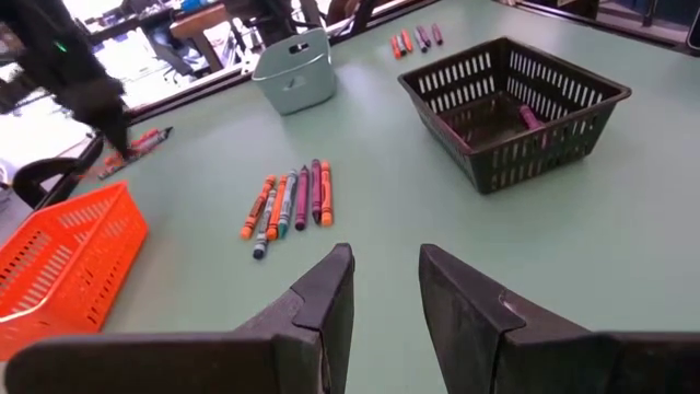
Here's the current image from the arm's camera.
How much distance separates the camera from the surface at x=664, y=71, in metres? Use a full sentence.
The surface at x=664, y=71 sits 0.307 m from the camera.
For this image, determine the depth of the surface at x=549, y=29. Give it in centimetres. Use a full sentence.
From the lens, the surface at x=549, y=29 is about 43.5 cm away.
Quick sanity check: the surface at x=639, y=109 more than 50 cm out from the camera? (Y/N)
N
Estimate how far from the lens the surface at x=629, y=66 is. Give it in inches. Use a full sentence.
In this image, the depth of the surface at x=629, y=66 is roughly 12.9 in.
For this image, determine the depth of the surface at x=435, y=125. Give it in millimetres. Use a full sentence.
The estimated depth of the surface at x=435, y=125 from the camera is 290 mm.
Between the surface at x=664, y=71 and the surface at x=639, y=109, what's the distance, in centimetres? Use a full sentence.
distance from the surface at x=664, y=71 to the surface at x=639, y=109 is roughly 6.3 cm
